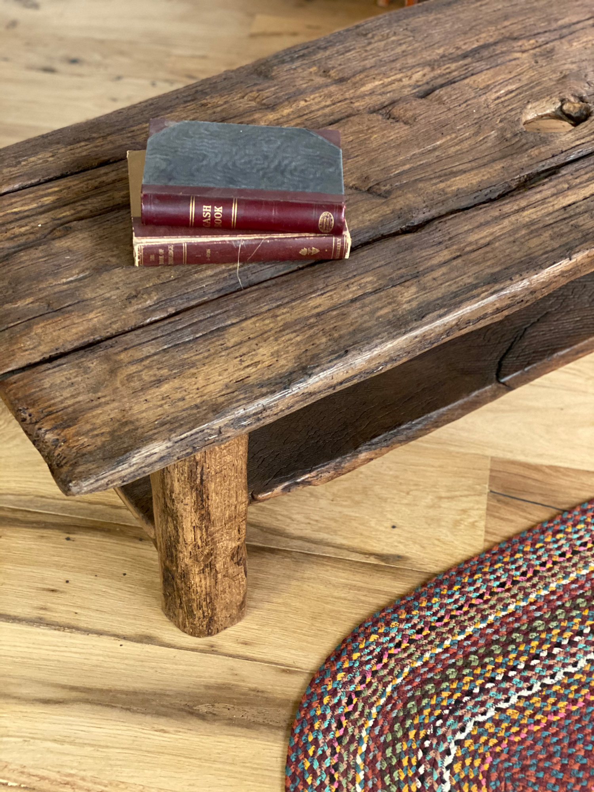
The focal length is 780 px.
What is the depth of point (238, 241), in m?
0.805
